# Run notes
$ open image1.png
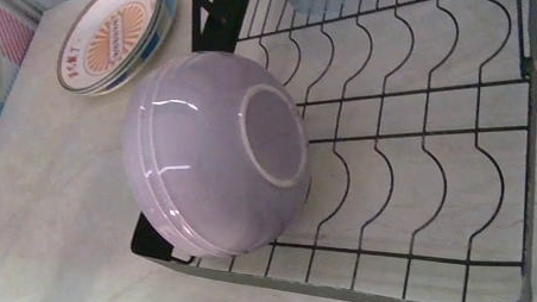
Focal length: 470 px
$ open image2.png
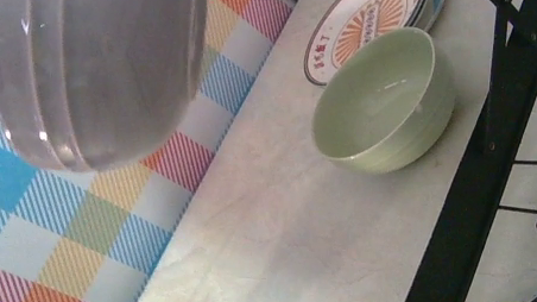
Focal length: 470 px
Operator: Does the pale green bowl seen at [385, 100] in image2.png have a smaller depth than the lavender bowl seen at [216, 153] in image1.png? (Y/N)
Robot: N
